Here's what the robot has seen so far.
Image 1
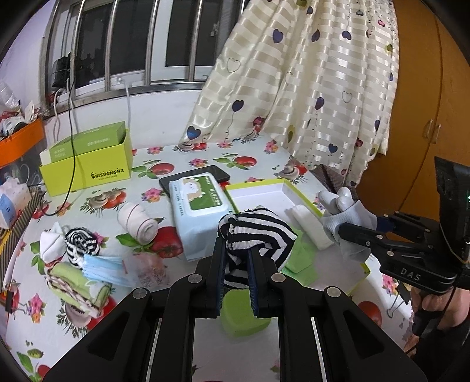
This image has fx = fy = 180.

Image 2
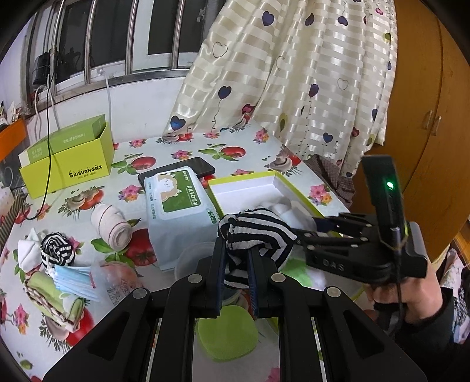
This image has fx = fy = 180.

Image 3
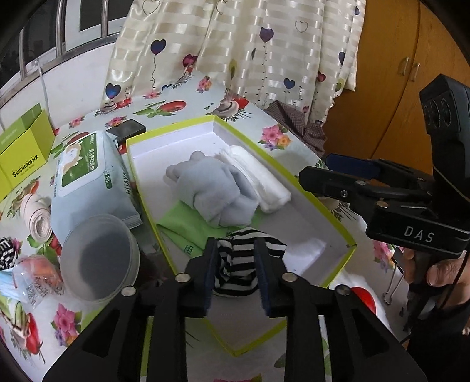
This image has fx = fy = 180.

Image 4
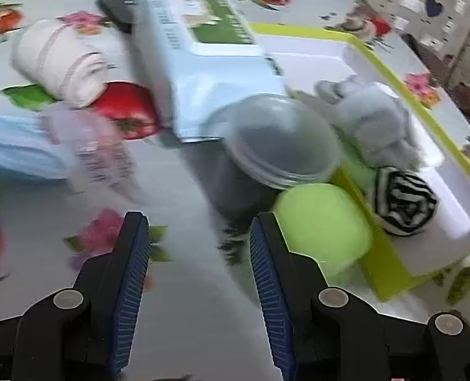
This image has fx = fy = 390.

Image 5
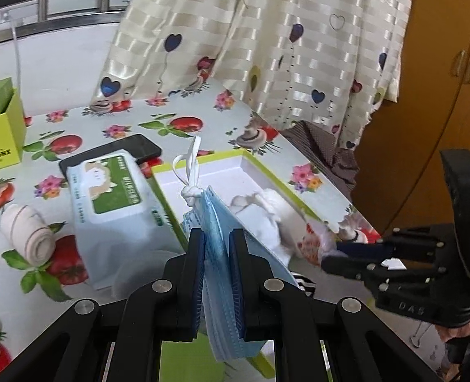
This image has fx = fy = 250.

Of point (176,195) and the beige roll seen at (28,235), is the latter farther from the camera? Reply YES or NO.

NO

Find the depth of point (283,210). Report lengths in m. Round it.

0.31 metres

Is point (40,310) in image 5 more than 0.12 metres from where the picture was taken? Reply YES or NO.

YES

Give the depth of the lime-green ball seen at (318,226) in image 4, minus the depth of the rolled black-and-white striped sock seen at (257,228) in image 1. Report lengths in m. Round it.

0.07 metres

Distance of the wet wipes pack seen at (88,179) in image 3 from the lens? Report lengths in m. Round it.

0.13 metres

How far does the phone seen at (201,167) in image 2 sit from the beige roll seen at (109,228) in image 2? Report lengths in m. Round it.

0.24 metres

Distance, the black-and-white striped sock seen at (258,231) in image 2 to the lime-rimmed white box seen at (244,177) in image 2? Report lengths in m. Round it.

0.24 metres

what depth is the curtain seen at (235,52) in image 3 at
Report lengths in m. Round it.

0.44 metres

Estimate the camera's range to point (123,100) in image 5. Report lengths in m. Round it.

0.52 metres

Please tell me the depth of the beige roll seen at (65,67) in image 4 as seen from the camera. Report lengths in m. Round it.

0.24 metres

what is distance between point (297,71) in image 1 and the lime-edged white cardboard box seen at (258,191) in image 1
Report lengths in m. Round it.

0.50 metres

